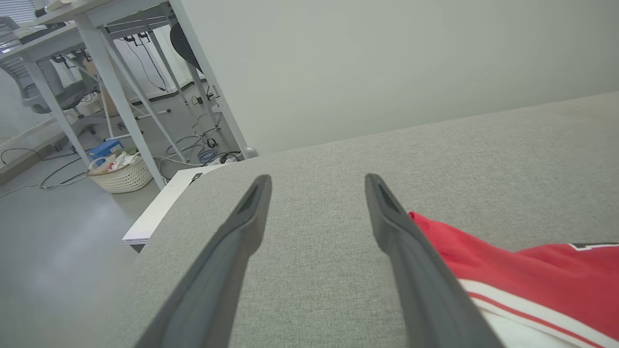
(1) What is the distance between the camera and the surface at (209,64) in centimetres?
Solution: 63.6
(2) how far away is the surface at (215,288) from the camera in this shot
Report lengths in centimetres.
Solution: 6.1
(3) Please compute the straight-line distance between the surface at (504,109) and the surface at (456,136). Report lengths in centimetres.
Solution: 38.0
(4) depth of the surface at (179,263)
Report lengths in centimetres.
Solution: 31.1
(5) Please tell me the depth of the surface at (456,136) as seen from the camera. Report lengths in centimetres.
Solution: 38.2
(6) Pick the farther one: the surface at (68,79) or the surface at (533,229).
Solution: surface at (68,79)
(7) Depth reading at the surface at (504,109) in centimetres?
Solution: 61.7
